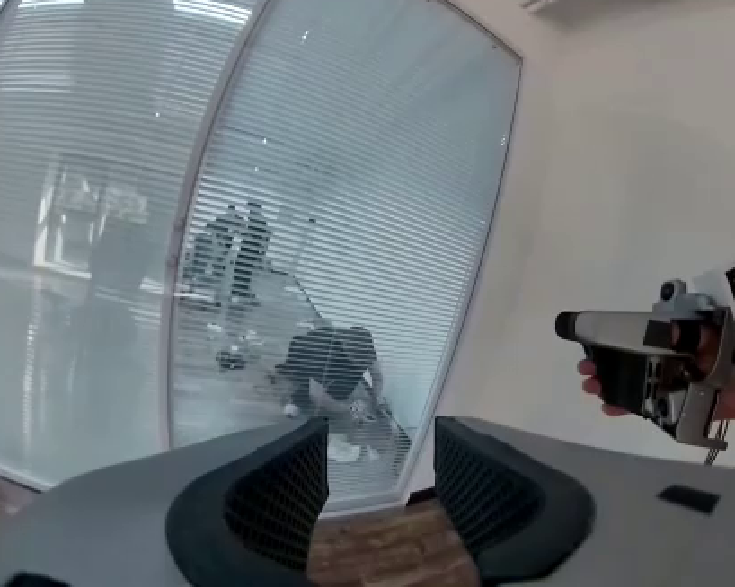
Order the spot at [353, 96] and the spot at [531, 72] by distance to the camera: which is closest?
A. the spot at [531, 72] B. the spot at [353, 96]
B
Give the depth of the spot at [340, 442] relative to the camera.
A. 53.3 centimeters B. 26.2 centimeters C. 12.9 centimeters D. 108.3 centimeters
D
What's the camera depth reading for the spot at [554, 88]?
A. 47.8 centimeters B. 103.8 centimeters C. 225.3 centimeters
B
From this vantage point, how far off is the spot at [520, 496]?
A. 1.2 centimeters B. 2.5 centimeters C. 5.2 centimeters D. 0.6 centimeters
C
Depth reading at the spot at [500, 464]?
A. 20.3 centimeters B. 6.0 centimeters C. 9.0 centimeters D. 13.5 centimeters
B
